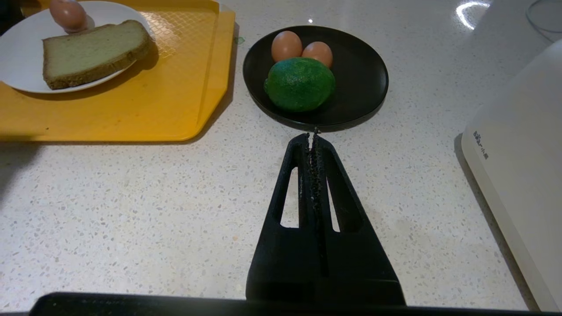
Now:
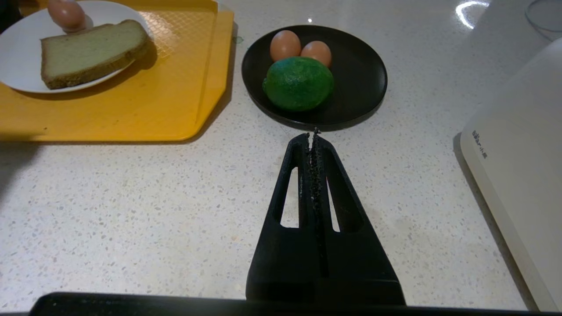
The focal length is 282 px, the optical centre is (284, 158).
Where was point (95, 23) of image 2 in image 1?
[96, 24]
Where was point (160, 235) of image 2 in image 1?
[162, 236]
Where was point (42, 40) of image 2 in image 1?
[44, 40]
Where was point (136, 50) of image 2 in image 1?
[138, 51]
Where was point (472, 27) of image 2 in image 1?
[473, 28]
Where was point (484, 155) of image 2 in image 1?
[486, 156]
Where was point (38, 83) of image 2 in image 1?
[40, 83]
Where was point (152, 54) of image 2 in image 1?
[154, 54]
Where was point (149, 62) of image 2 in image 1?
[150, 63]
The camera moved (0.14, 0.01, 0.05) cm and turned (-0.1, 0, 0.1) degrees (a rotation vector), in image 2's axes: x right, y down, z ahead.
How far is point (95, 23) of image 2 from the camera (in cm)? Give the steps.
Match in image 1: (96, 24)
Lens distortion: small
Corrected for the turn = (96, 24) rotated by (0.1, 0, -0.1) degrees = (96, 24)
Shift in x = 96 - 95 = 1 px, too small to triangulate
Depth by eye ≈ 42.9 cm
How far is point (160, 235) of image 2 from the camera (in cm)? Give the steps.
Match in image 1: (162, 236)
Lens distortion: small
Corrected for the turn = (162, 236) rotated by (0.1, 0, -0.1) degrees = (162, 236)
Shift in x = 162 - 160 = 2 px, too small to triangulate
Depth by eye ≈ 28.0 cm
